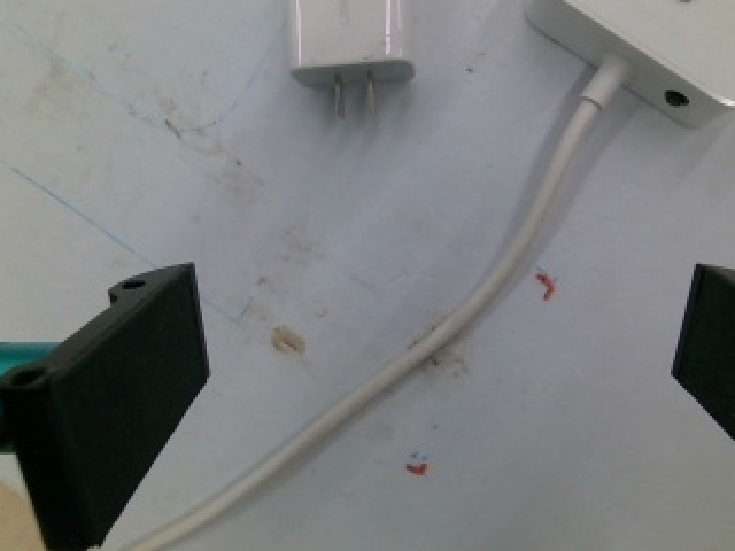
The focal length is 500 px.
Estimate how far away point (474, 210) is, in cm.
20.7
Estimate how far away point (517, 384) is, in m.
0.210
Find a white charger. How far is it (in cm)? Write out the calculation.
Location: (350, 33)
Edge pixels: (292, 58), (409, 58)
Apparent size = 409 − 292 = 117 px
Physical size ≈ 4.3 cm
Depth = focal length × physical size / apparent size = 500 × 4.3 / 117 = 18.4 cm
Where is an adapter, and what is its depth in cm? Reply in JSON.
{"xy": [703, 49], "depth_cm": 16.6}
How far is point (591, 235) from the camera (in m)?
0.203
